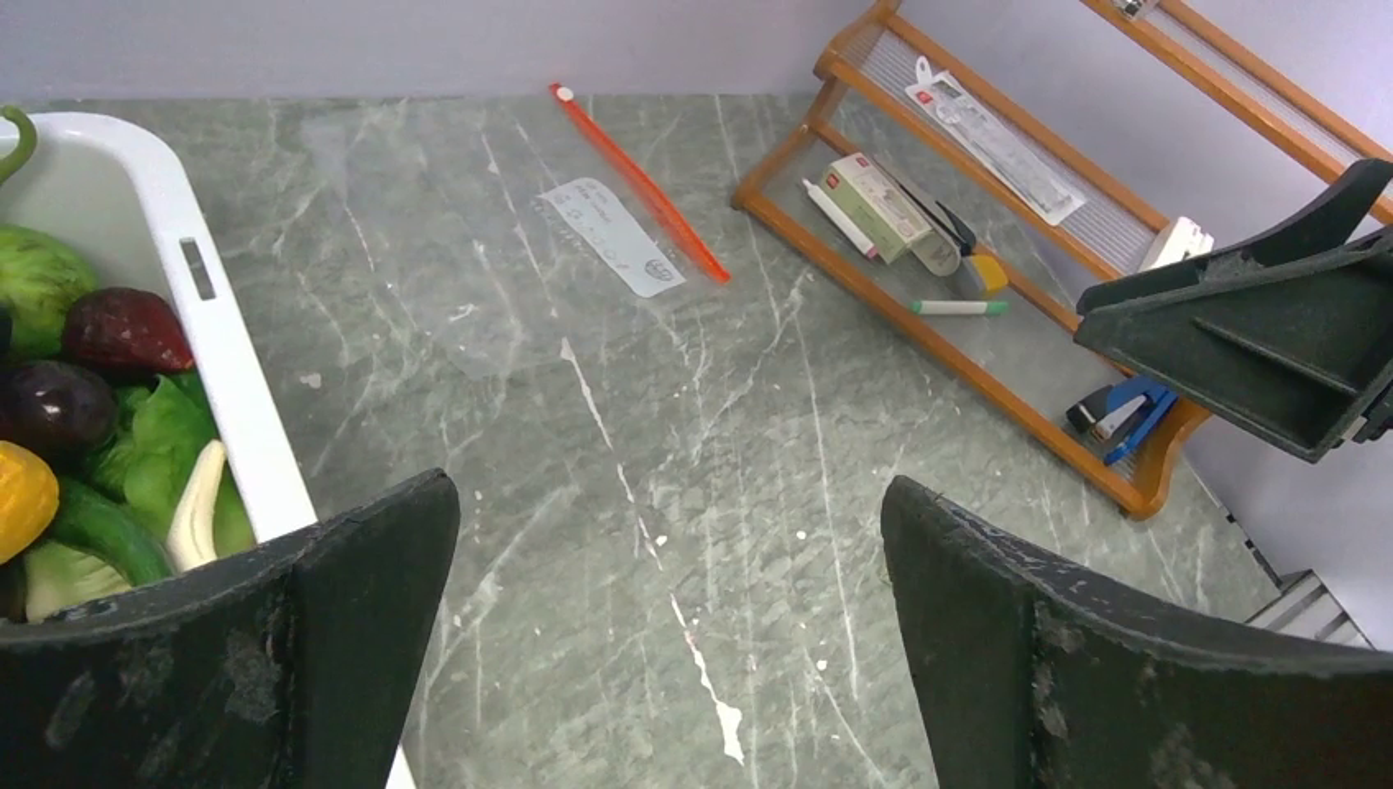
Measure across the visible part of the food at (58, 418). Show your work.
Actual size ≈ 4.1 cm
Endpoints: (58, 362), (58, 461)
Apparent size = 461 - 362 = 99 px
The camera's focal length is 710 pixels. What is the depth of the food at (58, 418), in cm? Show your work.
Distance = focal length × actual size / apparent size = 710 × 4.1 / 99 = 29.4 cm
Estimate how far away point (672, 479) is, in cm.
52.9
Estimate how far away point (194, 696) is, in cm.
7.1
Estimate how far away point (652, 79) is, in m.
0.73
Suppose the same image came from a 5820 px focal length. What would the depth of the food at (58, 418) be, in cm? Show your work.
Distance = focal length × actual size / apparent size = 5820 × 4.1 / 99 = 241.0 cm
